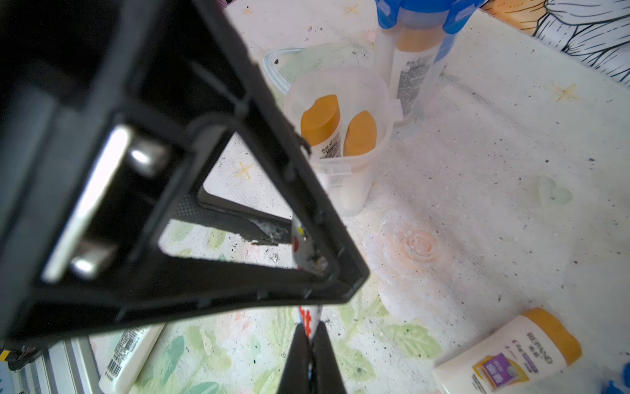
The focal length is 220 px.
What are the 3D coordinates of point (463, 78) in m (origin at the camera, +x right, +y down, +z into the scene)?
(0.218, -0.168, 0.311)

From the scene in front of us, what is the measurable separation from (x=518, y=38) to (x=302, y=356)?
1.558ft

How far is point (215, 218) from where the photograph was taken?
0.102m

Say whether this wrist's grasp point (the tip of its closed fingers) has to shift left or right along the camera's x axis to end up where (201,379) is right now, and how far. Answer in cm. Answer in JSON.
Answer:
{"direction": "left", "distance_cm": 11.9}

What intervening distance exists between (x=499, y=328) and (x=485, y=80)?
0.961 ft

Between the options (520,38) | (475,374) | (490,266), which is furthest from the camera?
(520,38)

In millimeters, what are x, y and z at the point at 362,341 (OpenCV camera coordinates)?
(56, 133, 232)

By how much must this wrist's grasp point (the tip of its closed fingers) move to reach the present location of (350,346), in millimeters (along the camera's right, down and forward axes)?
(43, 87, 137)

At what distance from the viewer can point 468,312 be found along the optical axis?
226 millimetres

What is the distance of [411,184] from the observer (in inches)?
10.83

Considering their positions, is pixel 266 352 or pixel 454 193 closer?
pixel 266 352

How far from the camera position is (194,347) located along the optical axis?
10.03 inches

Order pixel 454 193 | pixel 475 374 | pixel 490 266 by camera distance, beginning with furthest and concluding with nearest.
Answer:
pixel 454 193
pixel 490 266
pixel 475 374

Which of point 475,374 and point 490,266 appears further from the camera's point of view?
point 490,266

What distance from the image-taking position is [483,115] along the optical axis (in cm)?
28.9

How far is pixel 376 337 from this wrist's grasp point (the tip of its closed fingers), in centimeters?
17.1

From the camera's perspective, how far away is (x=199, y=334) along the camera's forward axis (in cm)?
25.8

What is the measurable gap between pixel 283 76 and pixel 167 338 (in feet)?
1.239

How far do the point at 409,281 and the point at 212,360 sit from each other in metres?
0.235

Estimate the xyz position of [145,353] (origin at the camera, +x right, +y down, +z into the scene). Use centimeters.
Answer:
(-18.2, 15.2, 24.4)

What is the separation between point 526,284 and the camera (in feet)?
0.742

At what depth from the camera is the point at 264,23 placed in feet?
1.329

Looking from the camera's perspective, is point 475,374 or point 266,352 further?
point 266,352

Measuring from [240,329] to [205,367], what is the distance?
0.053 meters

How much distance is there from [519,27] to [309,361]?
1.735 feet

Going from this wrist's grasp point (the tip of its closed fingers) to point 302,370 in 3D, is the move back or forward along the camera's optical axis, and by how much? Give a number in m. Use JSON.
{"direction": "back", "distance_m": 0.027}

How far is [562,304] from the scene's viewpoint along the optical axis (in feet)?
0.712
